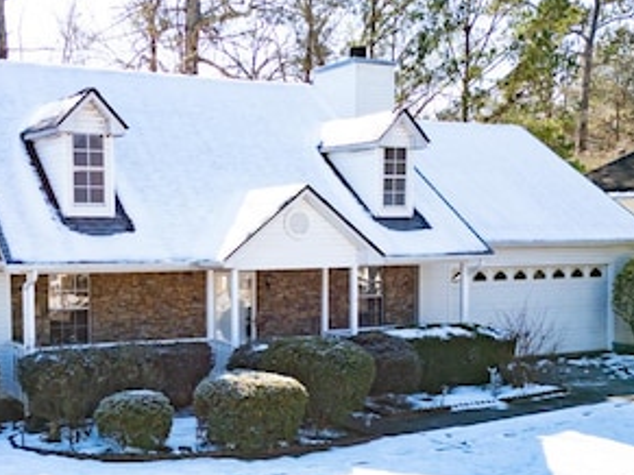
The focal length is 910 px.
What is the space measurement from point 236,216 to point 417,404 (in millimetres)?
4580

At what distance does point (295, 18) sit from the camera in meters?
28.7

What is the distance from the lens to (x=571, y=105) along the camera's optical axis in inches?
1553

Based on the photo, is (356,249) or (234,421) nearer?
(234,421)

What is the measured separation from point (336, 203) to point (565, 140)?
14910 mm

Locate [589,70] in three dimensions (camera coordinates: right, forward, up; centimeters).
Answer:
(1037, 3697, 632)

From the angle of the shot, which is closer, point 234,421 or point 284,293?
point 234,421

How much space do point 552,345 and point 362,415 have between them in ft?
26.4

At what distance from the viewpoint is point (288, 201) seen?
15639 millimetres

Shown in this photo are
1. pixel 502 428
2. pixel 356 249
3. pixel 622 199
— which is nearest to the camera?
pixel 502 428

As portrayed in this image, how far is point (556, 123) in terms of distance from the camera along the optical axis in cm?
2924

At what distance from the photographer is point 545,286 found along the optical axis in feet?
69.2

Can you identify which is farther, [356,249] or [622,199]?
[622,199]

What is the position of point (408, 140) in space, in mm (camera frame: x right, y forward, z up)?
(1805, 18865, 1919)

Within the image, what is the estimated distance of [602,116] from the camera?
1692 inches

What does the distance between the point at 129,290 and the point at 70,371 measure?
2959mm

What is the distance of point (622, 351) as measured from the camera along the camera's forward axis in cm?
2203

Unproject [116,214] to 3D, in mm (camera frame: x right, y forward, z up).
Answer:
(-3460, 15584, 391)

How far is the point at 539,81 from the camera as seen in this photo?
30244 millimetres

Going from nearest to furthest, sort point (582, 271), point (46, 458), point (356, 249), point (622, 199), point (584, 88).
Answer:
point (46, 458) → point (356, 249) → point (582, 271) → point (622, 199) → point (584, 88)

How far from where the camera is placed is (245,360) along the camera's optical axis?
14754 millimetres

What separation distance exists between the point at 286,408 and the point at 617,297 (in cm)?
1197

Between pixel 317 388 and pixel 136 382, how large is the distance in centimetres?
278
